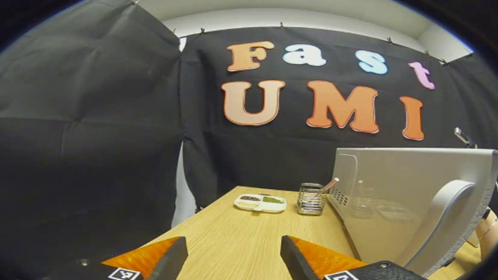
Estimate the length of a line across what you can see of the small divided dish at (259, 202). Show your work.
True size ≈ 17.3 cm
Edge pixels: (234, 200), (286, 205)
Apparent size = √((286 − 234)² + (205 − 200)²) = 52 px
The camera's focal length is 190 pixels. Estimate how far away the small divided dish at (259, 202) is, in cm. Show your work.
Distance from the camera = focal length × true size / apparent size = 190 × 17.3 / 52 = 63.2 cm
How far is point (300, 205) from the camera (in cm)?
56.5
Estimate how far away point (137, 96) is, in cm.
77.0
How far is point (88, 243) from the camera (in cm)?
54.5
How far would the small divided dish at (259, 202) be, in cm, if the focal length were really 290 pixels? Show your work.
Distance from the camera = focal length × true size / apparent size = 290 × 17.3 / 52 = 96.5 cm
